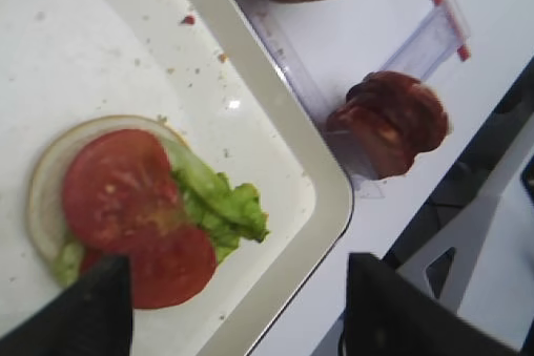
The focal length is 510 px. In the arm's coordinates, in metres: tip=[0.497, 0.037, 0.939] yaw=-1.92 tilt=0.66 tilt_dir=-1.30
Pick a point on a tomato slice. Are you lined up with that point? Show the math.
Tomato slice: at (122, 201)
Going straight down, the gripper lands at: (86, 235)
Offset right in the picture ~ 0.015 m
Offset up in the picture ~ 0.014 m
Picture right, in the arm's axes = (cos(yaw), sin(yaw)) = (cos(-1.92), sin(-1.92)) = (-0.342, -0.940)
Picture up, in the arm's axes = (-sin(yaw), cos(yaw)) = (0.940, -0.342)
Move = offset right * picture right + offset up * picture up = 0.015 * (-0.342, -0.940) + 0.014 * (0.940, -0.342) = (0.008, -0.019) m
New position = tip + move = (0.497, 0.037) + (0.008, -0.019) = (0.505, 0.018) m
Distance to move = sqrt(0.008**2 + (-0.019)**2) = 0.021 m
Lined up (within 0.02 m)? 0.021 >= 0.02, so no
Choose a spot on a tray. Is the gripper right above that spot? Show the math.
Tray: at (63, 36)
Going straight down, the gripper lands at: (86, 235)
Offset right in the picture ~ -0.001 m
Offset up in the picture ~ 0.092 m
Picture right, in the arm's axes = (cos(yaw), sin(yaw)) = (cos(-1.92), sin(-1.92)) = (-0.342, -0.940)
Picture up, in the arm's axes = (-sin(yaw), cos(yaw)) = (0.940, -0.342)
Move = offset right * picture right + offset up * picture up = -0.001 * (-0.342, -0.940) + 0.092 * (0.940, -0.342) = (0.087, -0.031) m
New position = tip + move = (0.497, 0.037) + (0.087, -0.031) = (0.584, 0.006) m
Distance to move = sqrt(0.087**2 + (-0.031)**2) = 0.092 m
Lined up (within 0.02 m)? 0.092 >= 0.02, so no
